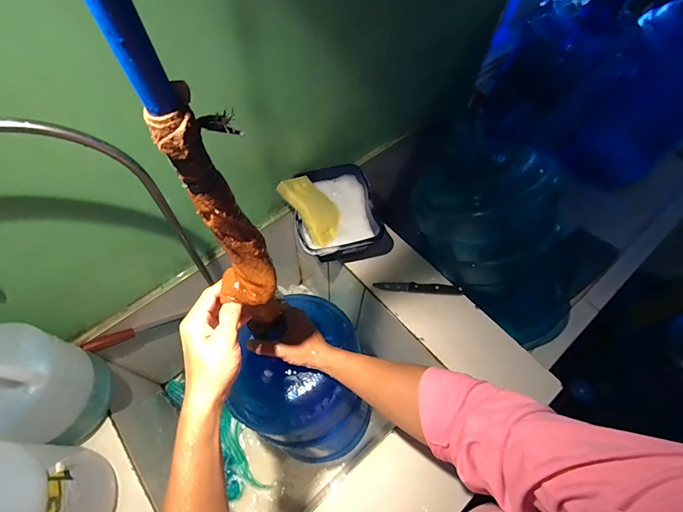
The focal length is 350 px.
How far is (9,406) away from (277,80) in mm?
592

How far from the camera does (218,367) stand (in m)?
0.339

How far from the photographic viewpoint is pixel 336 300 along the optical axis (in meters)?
1.015

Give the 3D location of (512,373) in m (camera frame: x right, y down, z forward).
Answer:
(0.303, 0.210, 0.628)

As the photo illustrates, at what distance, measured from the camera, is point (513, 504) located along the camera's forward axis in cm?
30.5

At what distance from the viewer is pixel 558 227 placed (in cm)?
68.3

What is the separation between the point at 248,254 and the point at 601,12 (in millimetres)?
936

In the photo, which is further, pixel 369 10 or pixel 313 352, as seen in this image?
pixel 369 10

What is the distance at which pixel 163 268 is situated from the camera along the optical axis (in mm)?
667

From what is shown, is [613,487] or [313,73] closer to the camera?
[613,487]

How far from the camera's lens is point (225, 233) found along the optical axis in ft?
1.019

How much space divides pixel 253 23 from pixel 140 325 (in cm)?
58.5

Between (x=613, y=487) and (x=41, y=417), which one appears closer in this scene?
(x=613, y=487)

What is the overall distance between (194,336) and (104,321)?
0.418 metres

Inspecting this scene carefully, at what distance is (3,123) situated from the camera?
0.297 metres

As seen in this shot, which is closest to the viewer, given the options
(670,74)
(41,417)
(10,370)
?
(10,370)

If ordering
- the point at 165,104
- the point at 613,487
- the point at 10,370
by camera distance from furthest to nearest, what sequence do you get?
1. the point at 10,370
2. the point at 613,487
3. the point at 165,104

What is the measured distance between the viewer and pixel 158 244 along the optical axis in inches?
24.47

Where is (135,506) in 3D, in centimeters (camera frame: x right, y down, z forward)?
(-31.2, 37.9, 50.5)

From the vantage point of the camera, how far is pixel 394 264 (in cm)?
71.9

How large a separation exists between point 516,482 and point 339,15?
0.779 meters

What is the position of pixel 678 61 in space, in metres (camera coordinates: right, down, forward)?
(0.780, -0.450, 0.850)

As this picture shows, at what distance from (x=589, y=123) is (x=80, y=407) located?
141.2 centimetres
